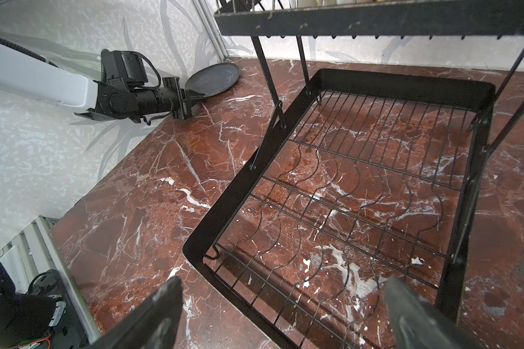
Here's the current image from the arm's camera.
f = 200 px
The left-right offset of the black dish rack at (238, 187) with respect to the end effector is 7.4 cm left.
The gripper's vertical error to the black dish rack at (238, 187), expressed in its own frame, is 8.3 cm down.
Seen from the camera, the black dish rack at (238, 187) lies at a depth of 32.8 cm.
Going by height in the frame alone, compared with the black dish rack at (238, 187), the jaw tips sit lower.
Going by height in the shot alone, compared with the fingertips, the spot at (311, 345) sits lower.
